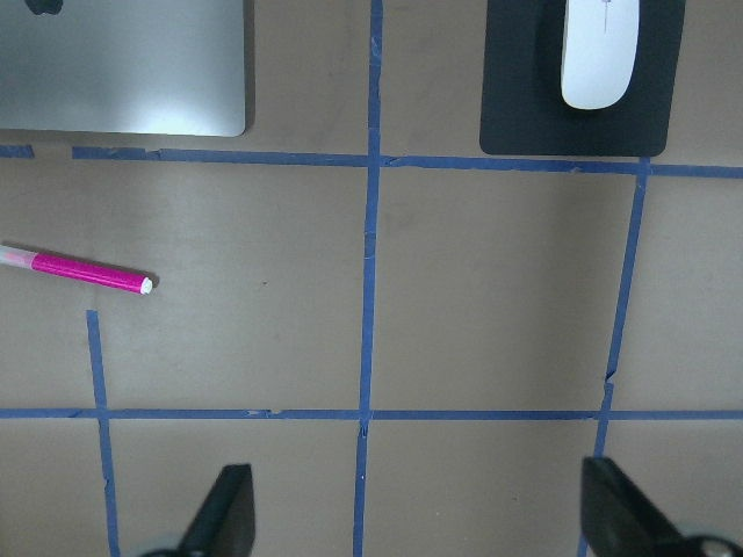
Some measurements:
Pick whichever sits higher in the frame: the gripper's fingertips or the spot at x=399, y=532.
the gripper's fingertips

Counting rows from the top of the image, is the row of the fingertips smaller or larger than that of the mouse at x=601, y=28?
larger

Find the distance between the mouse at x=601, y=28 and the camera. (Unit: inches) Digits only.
16.6

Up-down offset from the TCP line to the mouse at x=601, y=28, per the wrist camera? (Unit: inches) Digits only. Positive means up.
+9.1

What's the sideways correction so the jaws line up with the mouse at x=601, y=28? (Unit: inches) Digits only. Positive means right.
+6.6

